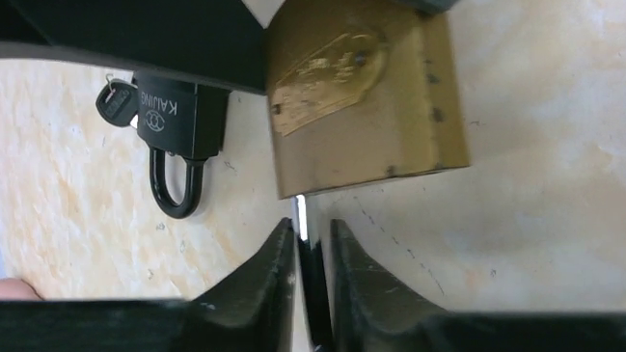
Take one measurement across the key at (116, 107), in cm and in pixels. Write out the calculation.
Real span ~ 2.7 cm
Edge pixels: (116, 79), (116, 125)
Span in pixels = 125 - 79 = 46 px
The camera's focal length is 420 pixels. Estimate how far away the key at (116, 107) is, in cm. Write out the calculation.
Distance = focal length * real span / span in pixels = 420 * 2.7 / 46 = 24.7 cm
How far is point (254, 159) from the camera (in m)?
0.20
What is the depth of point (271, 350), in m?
0.09
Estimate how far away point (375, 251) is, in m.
0.16
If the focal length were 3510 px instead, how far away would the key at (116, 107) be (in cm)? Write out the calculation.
Distance = focal length * real span / span in pixels = 3510 * 2.7 / 46 = 206.0 cm
